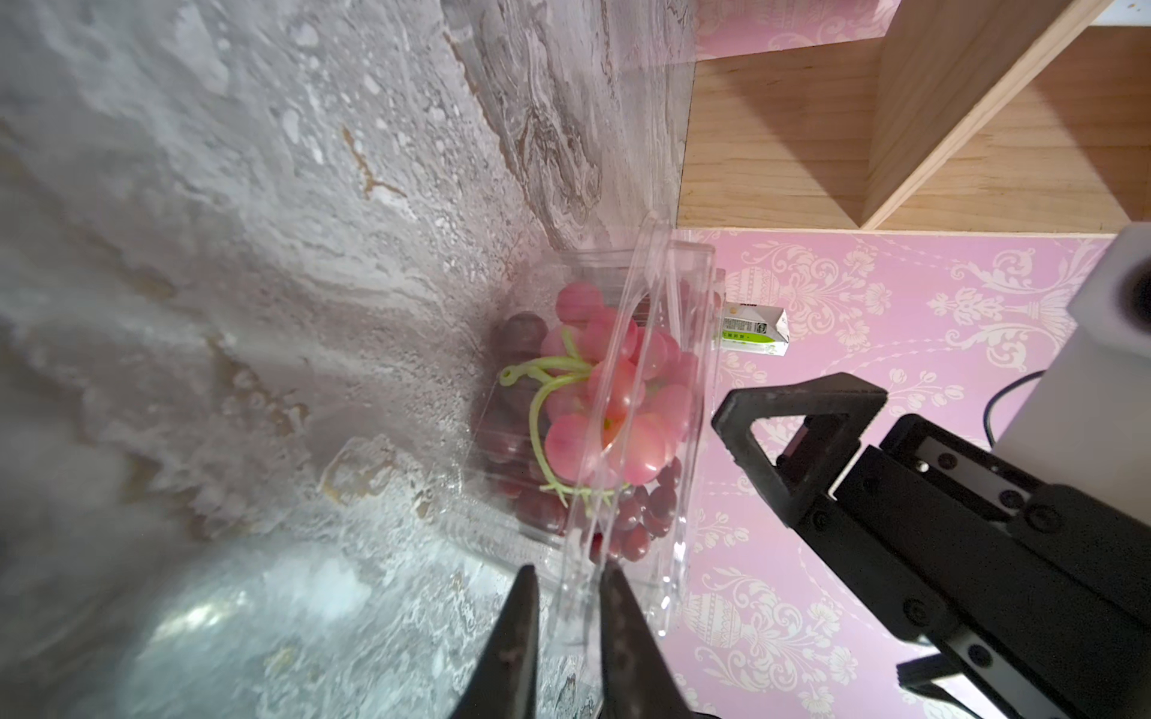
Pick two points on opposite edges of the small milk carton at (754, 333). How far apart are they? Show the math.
Real size ≈ 5.1 cm
Edges: (753, 351), (758, 305)
Size in the image = √((758 − 753)² + (351 − 305)²) = 46 px
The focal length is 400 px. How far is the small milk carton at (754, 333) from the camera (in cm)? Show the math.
Distance = focal length × real size ÷ size in the image = 400 × 5.1 ÷ 46 = 44.3 cm
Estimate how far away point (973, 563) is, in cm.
13.4
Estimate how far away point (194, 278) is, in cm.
6.7
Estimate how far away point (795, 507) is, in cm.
17.3
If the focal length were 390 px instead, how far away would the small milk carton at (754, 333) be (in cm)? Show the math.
Distance = focal length × real size ÷ size in the image = 390 × 5.1 ÷ 46 = 43.2 cm
